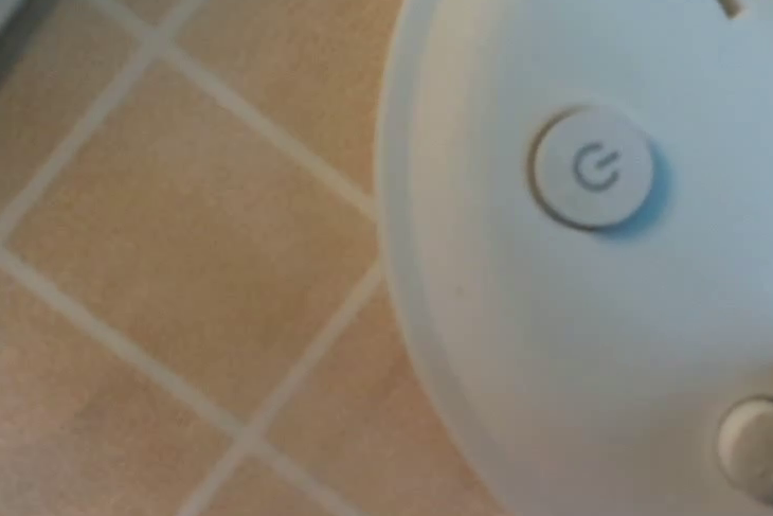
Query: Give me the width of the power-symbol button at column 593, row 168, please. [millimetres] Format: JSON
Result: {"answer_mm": 15}
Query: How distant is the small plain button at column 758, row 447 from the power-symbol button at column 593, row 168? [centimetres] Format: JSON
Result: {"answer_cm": 3.9}
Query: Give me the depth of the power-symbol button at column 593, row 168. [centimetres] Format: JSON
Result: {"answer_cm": 11.4}
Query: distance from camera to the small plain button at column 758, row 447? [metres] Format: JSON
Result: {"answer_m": 0.116}
